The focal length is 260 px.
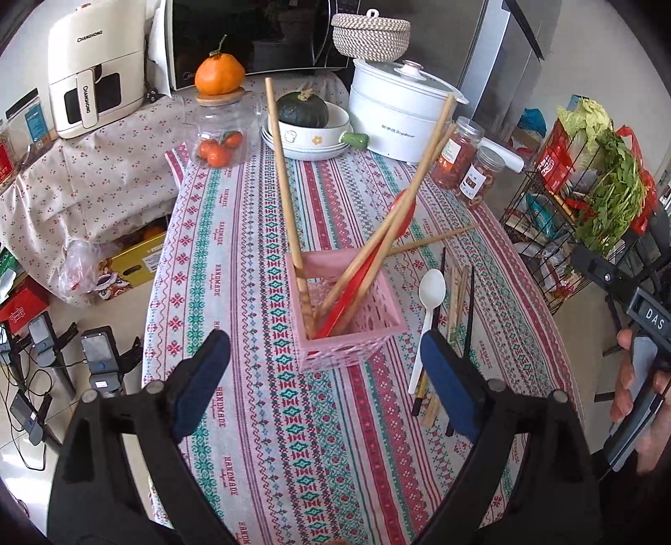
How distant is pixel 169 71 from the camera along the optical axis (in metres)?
0.32

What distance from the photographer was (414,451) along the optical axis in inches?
7.74

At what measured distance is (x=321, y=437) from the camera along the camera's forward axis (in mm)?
201

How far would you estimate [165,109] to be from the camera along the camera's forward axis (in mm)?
393

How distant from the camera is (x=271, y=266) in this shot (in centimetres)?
30.6

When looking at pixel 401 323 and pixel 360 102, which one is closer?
pixel 401 323

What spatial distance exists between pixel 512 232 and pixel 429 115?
15.08 inches

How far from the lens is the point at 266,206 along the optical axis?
0.36 meters

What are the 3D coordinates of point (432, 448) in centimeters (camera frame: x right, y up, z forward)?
(11.2, -19.1, 19.8)

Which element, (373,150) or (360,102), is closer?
(360,102)

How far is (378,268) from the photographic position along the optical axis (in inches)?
7.68

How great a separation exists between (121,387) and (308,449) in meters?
0.43

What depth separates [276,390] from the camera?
8.79 inches

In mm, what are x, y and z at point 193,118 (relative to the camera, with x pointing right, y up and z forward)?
(-214, 239, 337)

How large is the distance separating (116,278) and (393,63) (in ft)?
2.75

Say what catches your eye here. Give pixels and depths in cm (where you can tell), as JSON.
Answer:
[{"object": "pink basket", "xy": [352, 333]}, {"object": "red spoon", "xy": [408, 217], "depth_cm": 18.7}]

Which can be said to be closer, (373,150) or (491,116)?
(373,150)

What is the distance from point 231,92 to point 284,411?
17.56 inches
